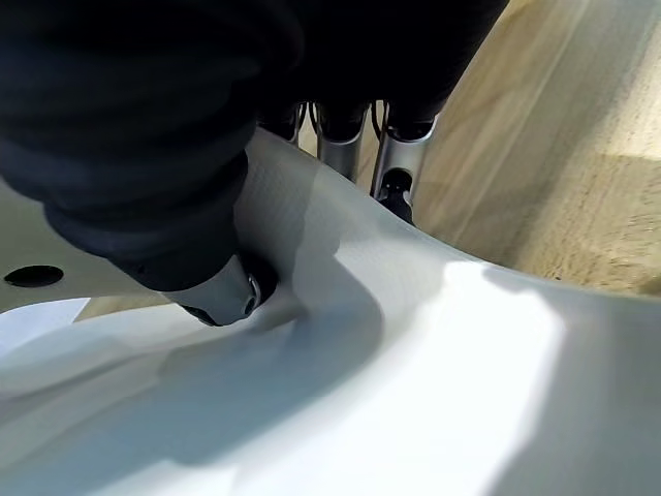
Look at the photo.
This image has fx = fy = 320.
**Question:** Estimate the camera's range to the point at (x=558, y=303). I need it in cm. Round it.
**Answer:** 11cm

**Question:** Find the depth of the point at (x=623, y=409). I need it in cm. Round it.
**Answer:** 8cm

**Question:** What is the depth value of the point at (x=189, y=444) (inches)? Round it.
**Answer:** 4in

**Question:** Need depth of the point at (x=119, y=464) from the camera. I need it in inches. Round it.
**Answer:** 4in

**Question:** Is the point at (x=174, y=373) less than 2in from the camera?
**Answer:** No

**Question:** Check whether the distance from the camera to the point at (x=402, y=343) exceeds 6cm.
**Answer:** Yes

